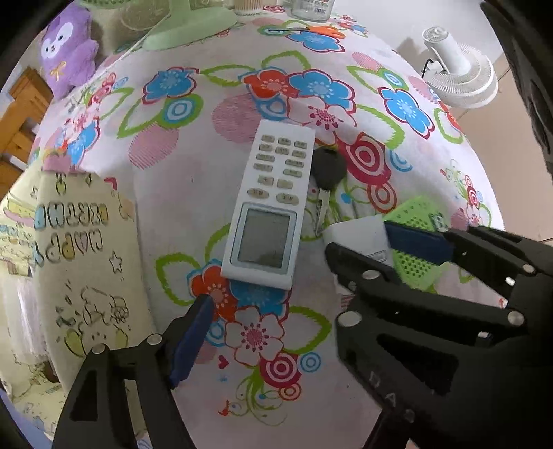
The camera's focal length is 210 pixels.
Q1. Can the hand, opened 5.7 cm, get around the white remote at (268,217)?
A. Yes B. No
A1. A.

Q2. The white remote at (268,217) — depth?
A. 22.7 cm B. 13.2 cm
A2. B.

